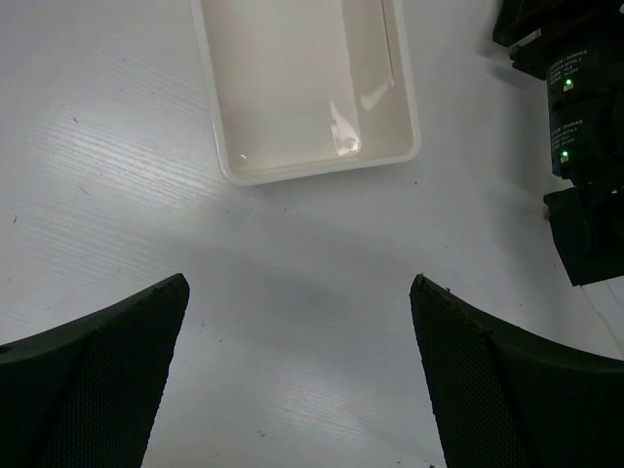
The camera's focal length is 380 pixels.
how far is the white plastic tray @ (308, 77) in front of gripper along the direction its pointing 245 mm
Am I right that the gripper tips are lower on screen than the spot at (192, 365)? no
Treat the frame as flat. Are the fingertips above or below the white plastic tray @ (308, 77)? below
